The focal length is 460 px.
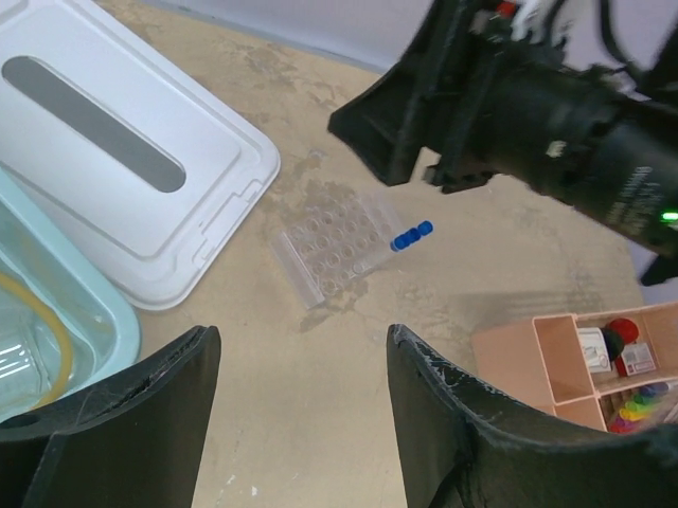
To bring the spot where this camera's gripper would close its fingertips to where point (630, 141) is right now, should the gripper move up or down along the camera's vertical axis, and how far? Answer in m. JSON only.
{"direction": "up", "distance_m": 0.073}

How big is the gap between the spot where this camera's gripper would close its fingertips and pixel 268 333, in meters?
0.274

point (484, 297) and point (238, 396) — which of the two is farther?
point (484, 297)

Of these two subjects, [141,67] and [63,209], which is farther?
[141,67]

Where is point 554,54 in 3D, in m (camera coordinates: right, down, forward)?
(0.110, -0.101, 0.234)

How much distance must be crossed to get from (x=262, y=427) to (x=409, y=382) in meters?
0.309

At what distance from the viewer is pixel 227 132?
1.455 feet

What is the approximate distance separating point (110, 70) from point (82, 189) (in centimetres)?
12.5

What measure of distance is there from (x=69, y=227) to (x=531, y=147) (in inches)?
12.98

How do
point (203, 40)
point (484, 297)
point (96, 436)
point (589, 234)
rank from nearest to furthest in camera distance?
point (96, 436) → point (203, 40) → point (484, 297) → point (589, 234)

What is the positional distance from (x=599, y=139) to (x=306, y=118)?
1.197 ft

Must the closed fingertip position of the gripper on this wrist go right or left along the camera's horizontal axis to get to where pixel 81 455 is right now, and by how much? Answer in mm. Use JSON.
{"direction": "left", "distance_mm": 24}

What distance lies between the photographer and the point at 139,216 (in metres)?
0.376

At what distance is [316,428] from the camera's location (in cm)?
40.5

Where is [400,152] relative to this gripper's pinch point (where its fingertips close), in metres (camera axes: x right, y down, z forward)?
(0.045, -0.081, 0.100)

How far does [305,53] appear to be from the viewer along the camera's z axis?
0.546m

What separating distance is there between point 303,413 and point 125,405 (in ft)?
1.130

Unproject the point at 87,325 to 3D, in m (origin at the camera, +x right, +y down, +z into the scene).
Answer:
(-0.169, 0.048, 0.298)

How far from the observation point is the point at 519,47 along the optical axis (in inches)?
8.76

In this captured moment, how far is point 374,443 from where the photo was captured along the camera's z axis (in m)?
0.425

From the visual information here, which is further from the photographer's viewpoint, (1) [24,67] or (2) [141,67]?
(2) [141,67]

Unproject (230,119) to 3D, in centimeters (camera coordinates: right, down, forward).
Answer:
(-10.8, -13.4, 44.9)

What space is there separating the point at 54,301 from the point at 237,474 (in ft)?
0.635

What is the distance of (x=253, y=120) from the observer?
481 mm

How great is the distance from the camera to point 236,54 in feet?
1.634

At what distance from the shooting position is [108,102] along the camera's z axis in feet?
1.298

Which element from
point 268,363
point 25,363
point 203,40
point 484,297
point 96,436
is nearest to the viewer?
point 96,436
